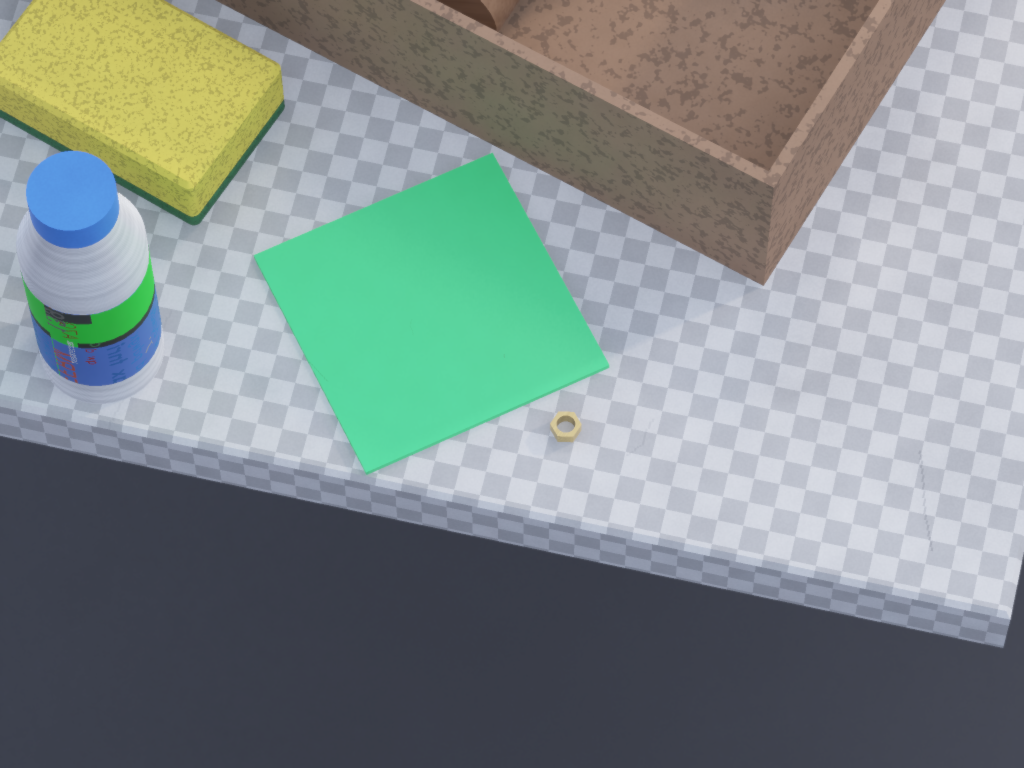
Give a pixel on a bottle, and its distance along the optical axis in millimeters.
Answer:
[89,281], 1492 millimeters

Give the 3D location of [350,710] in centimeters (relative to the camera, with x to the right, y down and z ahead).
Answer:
(-8.4, 17.0, 231.3)

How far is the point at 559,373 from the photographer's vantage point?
157.3 cm

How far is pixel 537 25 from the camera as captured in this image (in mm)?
1634

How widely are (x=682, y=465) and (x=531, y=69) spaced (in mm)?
149

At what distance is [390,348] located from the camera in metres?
1.578

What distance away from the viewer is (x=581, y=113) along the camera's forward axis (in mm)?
1556

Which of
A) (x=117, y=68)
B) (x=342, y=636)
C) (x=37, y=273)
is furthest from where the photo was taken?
(x=342, y=636)

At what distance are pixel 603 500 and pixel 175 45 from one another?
228 millimetres

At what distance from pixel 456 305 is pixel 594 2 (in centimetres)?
13.4

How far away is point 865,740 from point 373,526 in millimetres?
285

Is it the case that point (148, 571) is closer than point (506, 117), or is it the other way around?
point (506, 117)

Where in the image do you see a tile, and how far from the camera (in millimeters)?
(430, 313), 1584 millimeters

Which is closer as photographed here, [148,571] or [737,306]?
[737,306]

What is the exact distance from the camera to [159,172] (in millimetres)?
1578

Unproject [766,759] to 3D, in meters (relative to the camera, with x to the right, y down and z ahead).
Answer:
(0.132, 0.195, 2.300)

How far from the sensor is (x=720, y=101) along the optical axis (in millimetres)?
1620

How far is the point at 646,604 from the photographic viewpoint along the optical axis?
7.670 feet

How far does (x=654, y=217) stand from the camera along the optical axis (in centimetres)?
159.3
